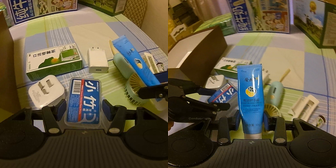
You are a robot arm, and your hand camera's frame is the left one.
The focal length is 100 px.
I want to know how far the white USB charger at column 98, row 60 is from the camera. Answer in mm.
~212 millimeters

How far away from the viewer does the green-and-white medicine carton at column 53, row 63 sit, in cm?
~19.1 centimeters

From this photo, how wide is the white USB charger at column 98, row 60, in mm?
~42 millimeters

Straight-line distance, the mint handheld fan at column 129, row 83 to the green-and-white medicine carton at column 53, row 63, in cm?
~14.9 centimeters

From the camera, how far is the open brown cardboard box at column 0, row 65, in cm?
~12.7 centimeters

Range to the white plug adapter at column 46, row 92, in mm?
~164 millimeters

